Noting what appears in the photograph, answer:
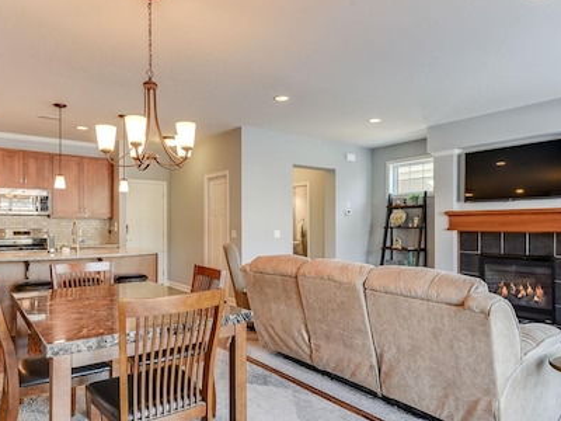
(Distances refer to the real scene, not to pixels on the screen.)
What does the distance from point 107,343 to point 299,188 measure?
22.8 feet

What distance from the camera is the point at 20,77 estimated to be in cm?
406

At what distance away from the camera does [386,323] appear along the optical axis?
261 cm

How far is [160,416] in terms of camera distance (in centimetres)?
177

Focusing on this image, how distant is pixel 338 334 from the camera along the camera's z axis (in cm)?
298

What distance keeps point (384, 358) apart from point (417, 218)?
488cm

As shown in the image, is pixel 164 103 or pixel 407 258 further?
pixel 407 258

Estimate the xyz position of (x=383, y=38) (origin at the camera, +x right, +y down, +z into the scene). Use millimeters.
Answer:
(787, -1310, 3327)

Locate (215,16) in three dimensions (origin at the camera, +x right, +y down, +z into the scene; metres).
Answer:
(-0.45, -1.32, 2.95)

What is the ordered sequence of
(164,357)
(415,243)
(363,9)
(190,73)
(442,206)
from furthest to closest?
(415,243) > (442,206) > (190,73) > (363,9) > (164,357)

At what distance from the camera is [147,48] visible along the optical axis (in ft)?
11.3

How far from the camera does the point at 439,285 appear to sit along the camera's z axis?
2323 millimetres

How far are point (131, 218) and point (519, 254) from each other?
245 inches

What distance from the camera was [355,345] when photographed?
288 centimetres

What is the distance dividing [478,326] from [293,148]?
4.92 metres

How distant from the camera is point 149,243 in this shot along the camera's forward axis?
7980mm

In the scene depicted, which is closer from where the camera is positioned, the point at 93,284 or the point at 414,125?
the point at 93,284

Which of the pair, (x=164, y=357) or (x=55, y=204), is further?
(x=55, y=204)

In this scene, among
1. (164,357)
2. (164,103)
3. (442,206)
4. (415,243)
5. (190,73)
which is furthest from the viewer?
(415,243)

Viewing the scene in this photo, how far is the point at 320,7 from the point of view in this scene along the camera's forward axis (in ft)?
9.37

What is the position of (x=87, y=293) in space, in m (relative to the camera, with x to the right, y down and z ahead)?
(-1.25, 0.54, 2.72)

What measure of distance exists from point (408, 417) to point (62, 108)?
4929mm

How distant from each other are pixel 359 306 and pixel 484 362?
792 mm
